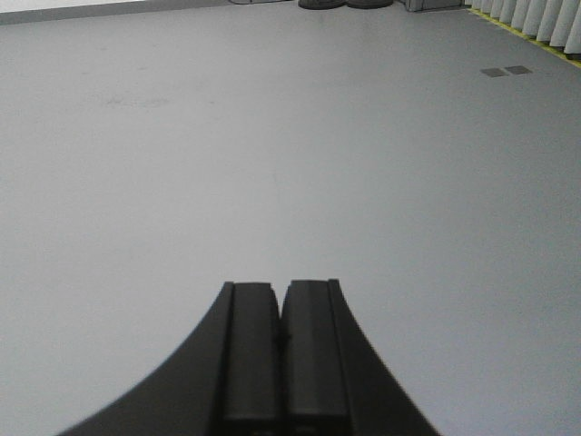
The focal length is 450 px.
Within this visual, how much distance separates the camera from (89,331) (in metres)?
1.113

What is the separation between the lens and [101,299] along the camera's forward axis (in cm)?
119.7

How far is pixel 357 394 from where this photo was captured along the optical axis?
0.070m

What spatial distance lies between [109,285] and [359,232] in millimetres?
739

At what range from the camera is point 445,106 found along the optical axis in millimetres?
2029

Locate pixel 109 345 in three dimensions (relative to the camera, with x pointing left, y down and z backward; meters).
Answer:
(0.420, 0.357, -1.080)

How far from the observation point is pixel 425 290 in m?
1.182

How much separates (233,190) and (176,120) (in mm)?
645

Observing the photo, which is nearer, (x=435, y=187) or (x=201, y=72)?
(x=435, y=187)

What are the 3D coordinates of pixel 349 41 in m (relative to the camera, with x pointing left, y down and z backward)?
(-0.414, -0.988, -2.819)

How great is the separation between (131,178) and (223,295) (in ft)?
5.450

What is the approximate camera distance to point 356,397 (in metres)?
0.069

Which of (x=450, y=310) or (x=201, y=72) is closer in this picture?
(x=450, y=310)

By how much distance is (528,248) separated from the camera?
1291 mm

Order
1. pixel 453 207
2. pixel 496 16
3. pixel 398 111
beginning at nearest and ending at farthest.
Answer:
pixel 453 207 → pixel 398 111 → pixel 496 16

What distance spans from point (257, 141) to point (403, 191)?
2.113ft

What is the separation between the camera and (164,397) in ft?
0.221

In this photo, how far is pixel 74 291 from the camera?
1.226 m

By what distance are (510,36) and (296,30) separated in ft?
4.379

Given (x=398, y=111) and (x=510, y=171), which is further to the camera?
(x=398, y=111)

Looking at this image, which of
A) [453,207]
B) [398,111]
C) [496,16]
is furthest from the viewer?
[496,16]

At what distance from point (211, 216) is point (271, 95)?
95.6 centimetres

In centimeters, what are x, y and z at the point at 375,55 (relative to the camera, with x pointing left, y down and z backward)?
(-53.2, -82.3, -258.8)
